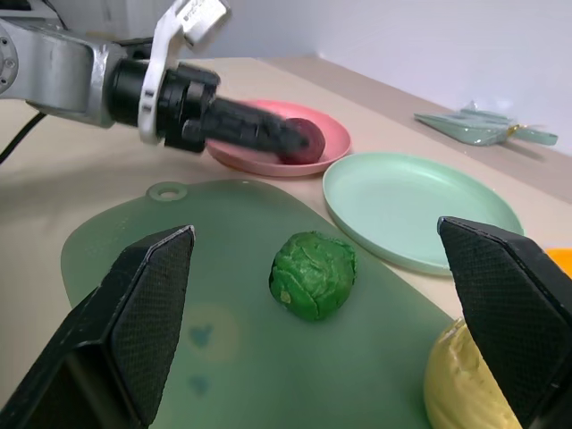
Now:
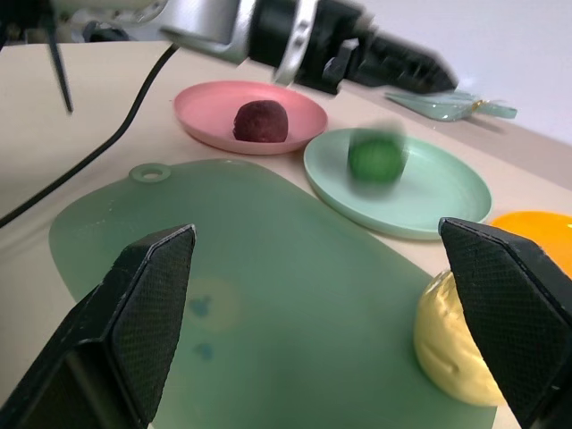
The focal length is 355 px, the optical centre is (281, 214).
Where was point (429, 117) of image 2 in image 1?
[461, 141]
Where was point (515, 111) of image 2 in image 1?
[555, 137]
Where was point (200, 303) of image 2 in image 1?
[200, 332]
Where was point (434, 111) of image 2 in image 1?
[466, 135]
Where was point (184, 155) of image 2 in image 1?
[202, 174]
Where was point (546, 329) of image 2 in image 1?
on the gripper
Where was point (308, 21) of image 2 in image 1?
moved
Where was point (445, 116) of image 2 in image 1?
[478, 140]
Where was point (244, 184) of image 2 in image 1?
[259, 207]
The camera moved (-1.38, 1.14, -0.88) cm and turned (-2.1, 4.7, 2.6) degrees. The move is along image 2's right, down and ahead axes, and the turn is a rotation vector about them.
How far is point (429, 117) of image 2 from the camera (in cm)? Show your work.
Match in image 1: (461, 141)
Lens distortion: small
With the camera's turn undone = (461, 141) rotated by (2.1, -4.7, -2.6) degrees = (423, 123)
Shift in x = 423 - 429 = -6 px, too small to triangulate
Depth ≈ 56.6 cm
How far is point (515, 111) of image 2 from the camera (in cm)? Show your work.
Match in image 1: (555, 137)
Lens distortion: small
With the camera's turn undone = (555, 137) rotated by (2.1, -4.7, -2.6) degrees = (510, 117)
Shift in y = 117 - 111 = 6 px, too small to triangulate
Depth ≈ 53.7 cm
